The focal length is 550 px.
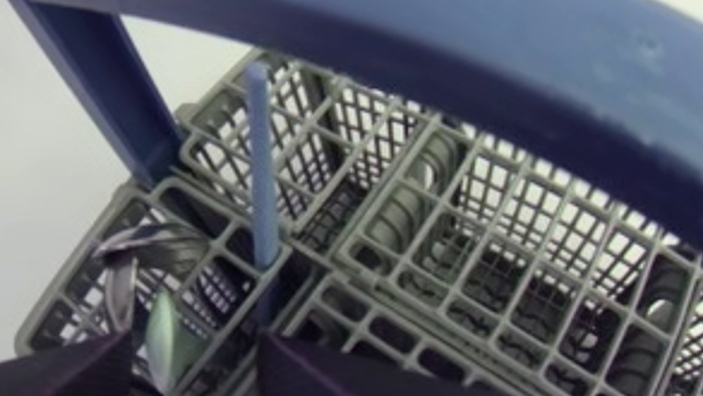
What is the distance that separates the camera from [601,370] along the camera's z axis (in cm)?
11.6

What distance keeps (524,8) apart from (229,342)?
0.114m

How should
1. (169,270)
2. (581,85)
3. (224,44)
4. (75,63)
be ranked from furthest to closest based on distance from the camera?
(224,44)
(169,270)
(75,63)
(581,85)

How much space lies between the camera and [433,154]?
0.154 meters

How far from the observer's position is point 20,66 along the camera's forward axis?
0.373m

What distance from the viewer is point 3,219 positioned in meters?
0.300

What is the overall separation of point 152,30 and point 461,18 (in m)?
0.377

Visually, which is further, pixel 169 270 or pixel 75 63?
pixel 169 270

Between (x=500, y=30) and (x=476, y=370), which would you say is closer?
(x=500, y=30)

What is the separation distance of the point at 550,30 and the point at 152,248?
0.364 feet

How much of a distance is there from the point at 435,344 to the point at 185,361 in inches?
2.35

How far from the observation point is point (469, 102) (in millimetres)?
43

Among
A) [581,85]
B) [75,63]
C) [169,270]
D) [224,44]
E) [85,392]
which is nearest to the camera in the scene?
[581,85]

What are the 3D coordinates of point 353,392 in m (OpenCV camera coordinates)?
(0.001, 0.024, 0.065)

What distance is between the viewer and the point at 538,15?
40 mm

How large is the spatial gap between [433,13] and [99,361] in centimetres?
6.6

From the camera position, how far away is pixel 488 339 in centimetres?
12.2

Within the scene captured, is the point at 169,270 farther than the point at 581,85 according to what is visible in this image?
Yes

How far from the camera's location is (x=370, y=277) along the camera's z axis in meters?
0.130

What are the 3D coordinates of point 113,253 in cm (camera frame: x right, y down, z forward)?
(-5.7, 1.4, 12.4)

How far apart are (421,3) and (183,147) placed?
12.3 cm

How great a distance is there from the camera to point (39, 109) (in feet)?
1.129

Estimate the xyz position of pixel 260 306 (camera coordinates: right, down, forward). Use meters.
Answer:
(-0.022, 0.027, 0.134)
